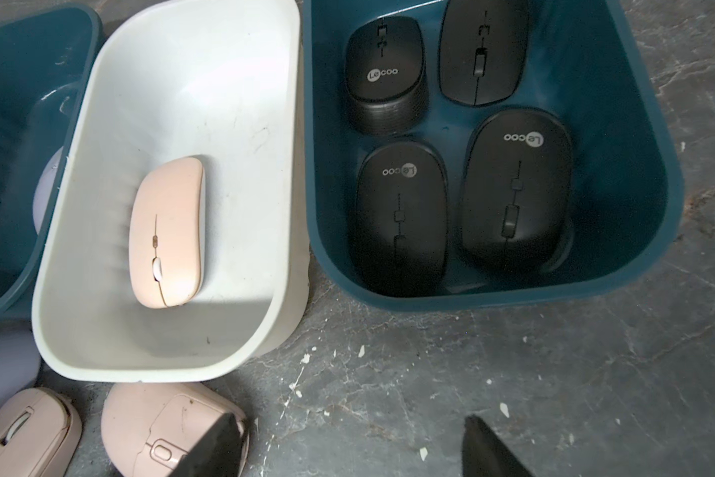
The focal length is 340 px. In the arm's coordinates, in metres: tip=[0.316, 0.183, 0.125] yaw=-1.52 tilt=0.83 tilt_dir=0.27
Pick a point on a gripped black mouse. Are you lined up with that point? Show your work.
Gripped black mouse: at (517, 180)
Going straight down, the gripper lands at: (400, 398)
Error right in the image ~ 0.074 m
Error up in the image ~ 0.108 m
Image right, in the arm's axes = (cos(yaw), sin(yaw)) = (cos(-1.52), sin(-1.52)) = (0.051, -0.999)
Image up, in the arm's axes = (-sin(yaw), cos(yaw)) = (0.999, 0.051)
Move = error right * image right + error up * image up = 0.074 * (0.051, -0.999) + 0.108 * (0.999, 0.051) = (0.112, -0.068) m
New position = tip + move = (0.316, 0.183) + (0.112, -0.068) = (0.428, 0.115) m
Length of the move = sqrt(0.112**2 + (-0.068)**2) = 0.131 m
Lined up (within 0.02 m)? 0.131 >= 0.02, so no
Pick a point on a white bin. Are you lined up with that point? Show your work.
White bin: at (196, 80)
Going straight down, the gripper lands at: (400, 398)
Error right in the image ~ -0.160 m
Error up in the image ~ 0.226 m
Image right, in the arm's axes = (cos(yaw), sin(yaw)) = (cos(-1.52), sin(-1.52)) = (0.051, -0.999)
Image up, in the arm's axes = (-sin(yaw), cos(yaw)) = (0.999, 0.051)
Move = error right * image right + error up * image up = -0.160 * (0.051, -0.999) + 0.226 * (0.999, 0.051) = (0.218, 0.171) m
New position = tip + move = (0.316, 0.183) + (0.218, 0.171) = (0.534, 0.354) m
Length of the move = sqrt(0.218**2 + 0.171**2) = 0.277 m
Lined up (within 0.02 m)? 0.277 >= 0.02, so no
